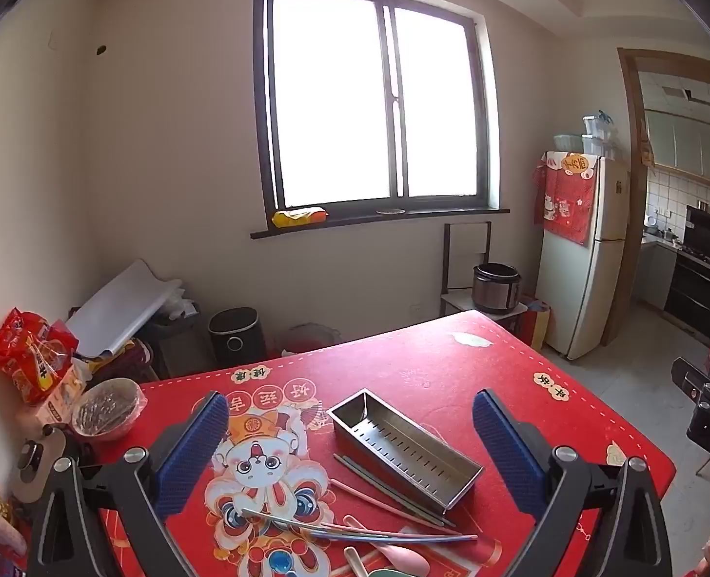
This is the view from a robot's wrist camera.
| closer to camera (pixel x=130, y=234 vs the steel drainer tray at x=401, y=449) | the steel drainer tray at x=401, y=449 |
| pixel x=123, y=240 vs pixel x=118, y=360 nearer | pixel x=118, y=360 |
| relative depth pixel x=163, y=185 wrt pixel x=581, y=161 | -0.23 meters |
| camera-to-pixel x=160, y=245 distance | 1.15 meters |
